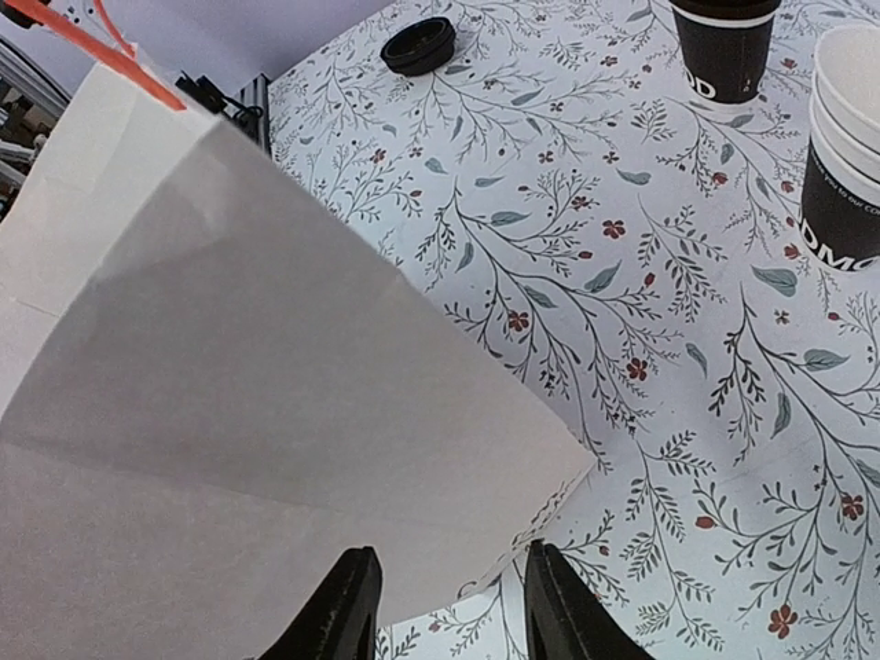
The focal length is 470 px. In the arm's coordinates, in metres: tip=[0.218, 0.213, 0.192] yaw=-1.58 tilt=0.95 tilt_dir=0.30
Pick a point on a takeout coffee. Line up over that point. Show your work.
Takeout coffee: at (722, 33)
Where the gripper would land: (573, 539)
Gap right in the image ≈ 0.169 m
Gap up in the image ≈ 0.282 m
Image right, in the arm's axes = (cos(yaw), sin(yaw)) = (cos(-1.58), sin(-1.58)) = (-0.009, -1.000)
Image up, in the arm's axes = (-sin(yaw), cos(yaw)) = (1.000, -0.009)
Move = gap right × image right + gap up × image up = 0.169 × (-0.009, -1.000) + 0.282 × (1.000, -0.009) = (0.280, -0.172) m
New position = tip + move = (0.218, 0.213) + (0.280, -0.172) = (0.498, 0.041) m
Length of the move = √(0.280² + (-0.172)²) = 0.329 m
Lined up before the move (within 0.02 m)? 0.329 ≥ 0.02, so no
